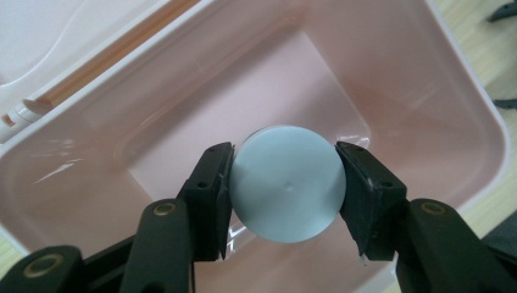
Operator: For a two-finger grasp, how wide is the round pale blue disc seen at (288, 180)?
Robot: ~3.7cm
